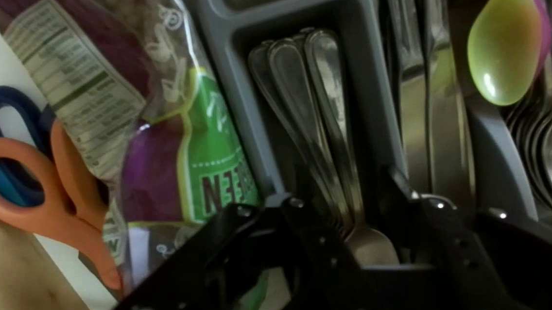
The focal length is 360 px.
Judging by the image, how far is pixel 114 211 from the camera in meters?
0.128

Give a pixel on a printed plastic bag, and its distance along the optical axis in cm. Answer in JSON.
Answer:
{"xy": [160, 169], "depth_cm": 12.3}

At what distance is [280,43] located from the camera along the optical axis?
18.7 centimetres

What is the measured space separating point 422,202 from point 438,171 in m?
0.090

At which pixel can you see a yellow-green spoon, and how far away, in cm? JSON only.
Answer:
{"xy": [502, 47], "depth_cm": 17.5}

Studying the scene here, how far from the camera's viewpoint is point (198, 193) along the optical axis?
12.0 centimetres

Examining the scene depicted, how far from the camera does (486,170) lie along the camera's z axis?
0.209m

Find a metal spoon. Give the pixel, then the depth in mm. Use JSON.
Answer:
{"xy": [374, 246], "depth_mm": 202}

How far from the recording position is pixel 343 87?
19.0 cm

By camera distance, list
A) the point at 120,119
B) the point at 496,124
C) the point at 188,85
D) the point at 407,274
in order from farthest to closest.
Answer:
the point at 496,124 → the point at 120,119 → the point at 188,85 → the point at 407,274

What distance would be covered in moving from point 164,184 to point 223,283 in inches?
1.63

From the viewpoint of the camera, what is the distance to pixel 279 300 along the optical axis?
24.0 centimetres

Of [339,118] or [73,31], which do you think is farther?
[339,118]

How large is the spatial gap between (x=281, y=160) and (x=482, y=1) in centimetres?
13.2

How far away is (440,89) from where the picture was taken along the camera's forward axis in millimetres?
190

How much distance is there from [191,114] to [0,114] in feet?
0.476

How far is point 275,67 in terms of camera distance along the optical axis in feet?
0.618

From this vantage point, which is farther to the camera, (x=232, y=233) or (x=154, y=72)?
(x=154, y=72)

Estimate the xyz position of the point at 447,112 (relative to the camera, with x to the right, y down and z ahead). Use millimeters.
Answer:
(95, -24, 196)

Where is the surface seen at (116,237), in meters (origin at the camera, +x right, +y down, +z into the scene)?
(-0.057, 0.030, 0.128)
